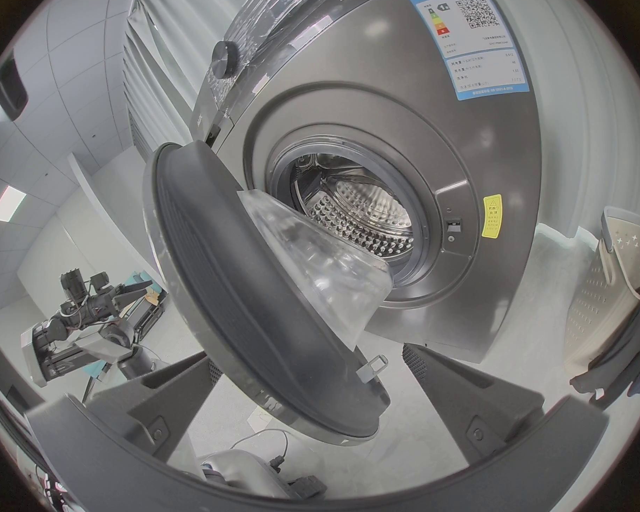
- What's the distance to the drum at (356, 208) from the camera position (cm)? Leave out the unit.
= 61.3
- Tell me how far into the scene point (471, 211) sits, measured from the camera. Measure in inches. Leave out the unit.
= 6.4
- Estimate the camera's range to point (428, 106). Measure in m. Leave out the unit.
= 0.118
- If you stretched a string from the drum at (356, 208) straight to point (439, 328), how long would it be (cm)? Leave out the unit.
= 43.9
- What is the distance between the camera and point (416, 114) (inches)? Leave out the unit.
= 5.1
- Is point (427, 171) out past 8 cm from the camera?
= yes
